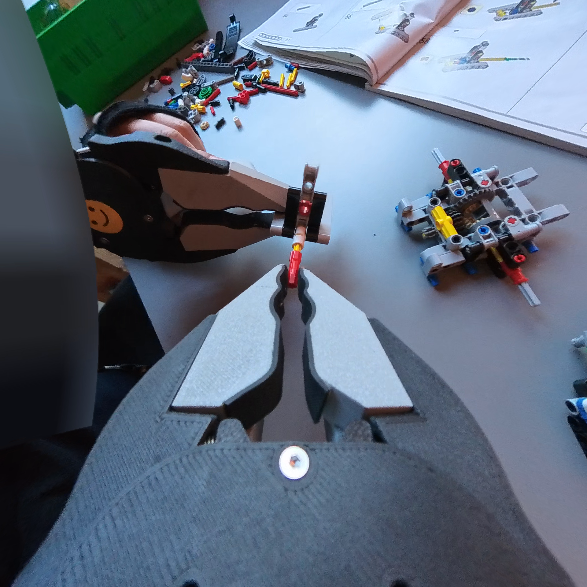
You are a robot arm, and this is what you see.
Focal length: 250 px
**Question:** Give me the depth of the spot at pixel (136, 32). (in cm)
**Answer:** 39.4

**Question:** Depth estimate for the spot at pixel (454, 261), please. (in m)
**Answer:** 0.162

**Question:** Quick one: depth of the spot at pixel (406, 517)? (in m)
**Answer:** 0.043

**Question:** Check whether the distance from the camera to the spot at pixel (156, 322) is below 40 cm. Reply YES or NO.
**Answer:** YES

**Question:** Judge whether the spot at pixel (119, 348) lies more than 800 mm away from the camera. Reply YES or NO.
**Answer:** NO

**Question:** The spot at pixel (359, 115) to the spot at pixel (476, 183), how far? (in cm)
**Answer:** 15.3

